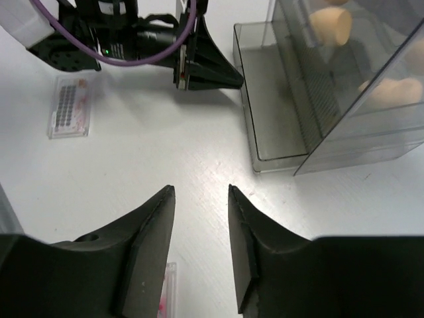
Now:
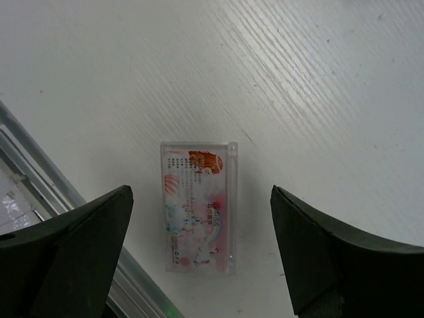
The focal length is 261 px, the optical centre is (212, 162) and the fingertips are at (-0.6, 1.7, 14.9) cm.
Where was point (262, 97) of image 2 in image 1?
[192, 234]
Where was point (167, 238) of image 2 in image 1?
out of view
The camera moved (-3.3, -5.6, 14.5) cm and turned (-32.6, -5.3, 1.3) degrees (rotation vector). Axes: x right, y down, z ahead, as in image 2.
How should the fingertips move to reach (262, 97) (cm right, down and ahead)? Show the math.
In image 1: (192, 234)
Lens distortion: small
Without the rotation = (192, 234) rotated by (32.6, 5.3, -1.3) degrees = (217, 81)
Disparity in x = 217 - 262 = -45 px
Pixels from centre = 217 - 212 = 5 px
Depth = (focal length * move right - pixels from centre * move ahead) / disparity = (261 * (-3.3) - 5 * 14.5) / (-45) = (-861.3 - 72.5) / (-45) = -933.8 / (-45) = 20.8 cm
Right of the camera = (x - centre x) * depth / focal length = (262 - 212) * 20.8 / 261 = 4.0 cm
Down from the camera = (y - centre y) * depth / focal length = (97 - 162) * 20.8 / 261 = -5.2 cm
From the fingertips = (right, down, depth) - fingertips = (4.0, -5.2, 20.8) - (-0.6, 1.7, 14.9) = (4.6, -6.9, 5.9) cm
Would closing now pinch that exact spot? no
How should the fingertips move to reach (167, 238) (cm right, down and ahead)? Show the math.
In image 1: out of view, so can't triangulate
Depth by eye: about 22.8 cm
Right of the camera = (x - centre x) * depth / focal length = (167 - 212) * 22.8 / 261 = -3.9 cm
Down from the camera = (y - centre y) * depth / focal length = (238 - 162) * 22.8 / 261 = 6.6 cm
From the fingertips = (right, down, depth) - fingertips = (-3.9, 6.6, 22.8) - (-0.6, 1.7, 14.9) = (-3.3, 4.9, 7.9) cm
Would closing now pinch that exact spot? no
